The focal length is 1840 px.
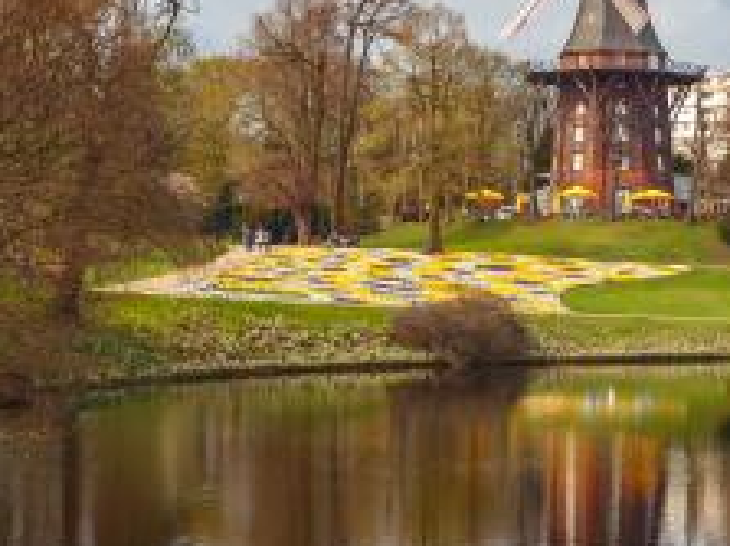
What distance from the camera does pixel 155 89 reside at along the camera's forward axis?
4389cm

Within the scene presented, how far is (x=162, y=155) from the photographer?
4352cm

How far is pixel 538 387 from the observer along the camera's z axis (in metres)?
44.6

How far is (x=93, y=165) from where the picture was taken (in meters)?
39.0

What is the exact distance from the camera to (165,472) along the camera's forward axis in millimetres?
29370

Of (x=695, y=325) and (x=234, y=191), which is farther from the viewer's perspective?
(x=234, y=191)

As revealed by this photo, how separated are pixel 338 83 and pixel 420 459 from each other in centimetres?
4583

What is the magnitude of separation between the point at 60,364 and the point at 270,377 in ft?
23.2

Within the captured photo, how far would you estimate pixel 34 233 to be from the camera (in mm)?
38107

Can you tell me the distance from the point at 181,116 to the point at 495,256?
14779mm

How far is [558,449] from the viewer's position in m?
32.8

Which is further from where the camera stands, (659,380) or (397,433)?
(659,380)

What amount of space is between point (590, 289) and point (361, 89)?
1837cm

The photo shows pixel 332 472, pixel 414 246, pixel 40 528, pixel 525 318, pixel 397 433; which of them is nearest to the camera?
pixel 40 528

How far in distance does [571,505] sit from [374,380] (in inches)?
764

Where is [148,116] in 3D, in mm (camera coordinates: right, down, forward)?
(-4876, -3569, 42188)

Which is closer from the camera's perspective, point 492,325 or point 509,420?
point 509,420

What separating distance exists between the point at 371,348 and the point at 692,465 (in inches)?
774

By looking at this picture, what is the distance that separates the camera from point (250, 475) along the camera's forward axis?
96.1 feet

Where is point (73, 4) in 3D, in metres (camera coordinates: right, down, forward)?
(-6.01, -5.57, 38.61)

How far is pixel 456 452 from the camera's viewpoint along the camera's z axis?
32194mm

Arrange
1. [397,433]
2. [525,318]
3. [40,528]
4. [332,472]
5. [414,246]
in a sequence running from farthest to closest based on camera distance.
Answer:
[414,246]
[525,318]
[397,433]
[332,472]
[40,528]

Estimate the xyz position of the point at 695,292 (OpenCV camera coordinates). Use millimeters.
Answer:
(11214, 674, 61966)
